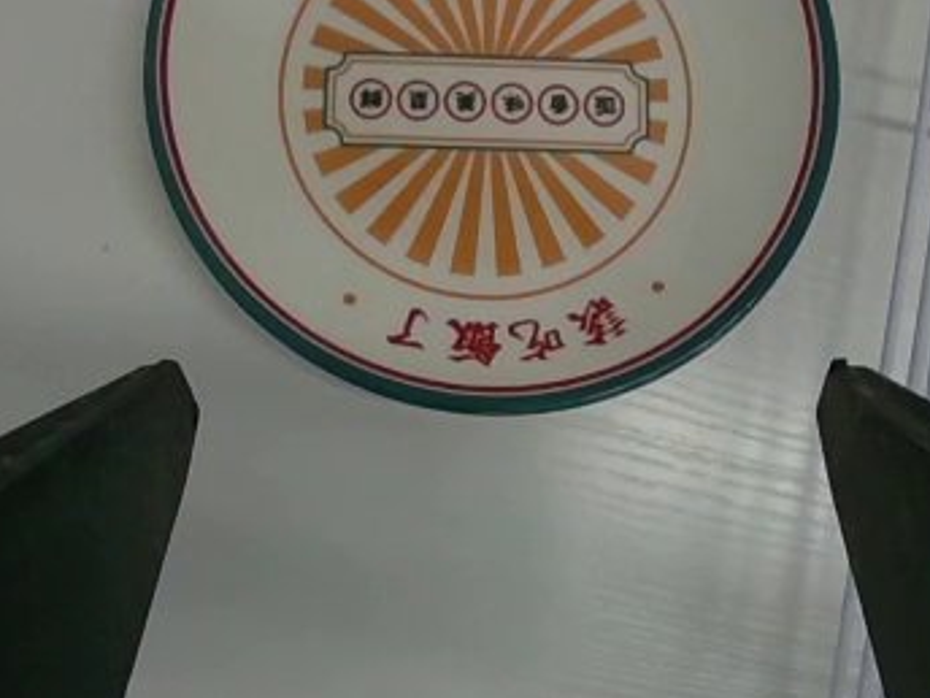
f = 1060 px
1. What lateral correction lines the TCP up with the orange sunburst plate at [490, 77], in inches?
Left: 0.4 in
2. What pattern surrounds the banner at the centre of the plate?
Orange sunburst rays
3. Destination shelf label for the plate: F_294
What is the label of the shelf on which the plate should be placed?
The destination shelf label is F_294.
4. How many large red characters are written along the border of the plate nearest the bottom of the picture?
There are four large red characters.
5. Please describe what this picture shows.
The picture shows a round, cream-coloured plate with a green rim and decorative markings on a pale surface, with dark gripper fingers at the left and right edges.
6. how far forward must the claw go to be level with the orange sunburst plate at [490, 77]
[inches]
6.5 in
